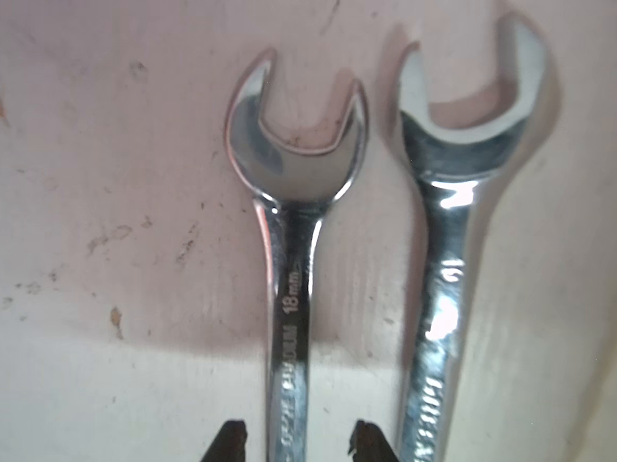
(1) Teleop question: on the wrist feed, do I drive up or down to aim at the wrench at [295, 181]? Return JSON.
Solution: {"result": "up"}
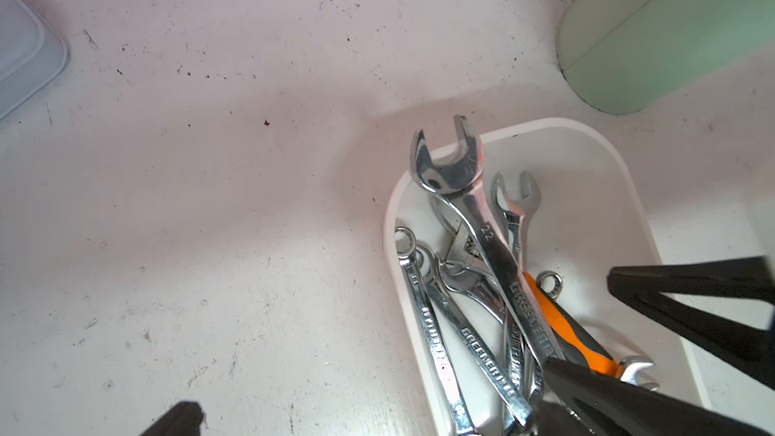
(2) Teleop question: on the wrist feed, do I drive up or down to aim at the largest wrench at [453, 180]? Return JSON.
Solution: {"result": "up"}
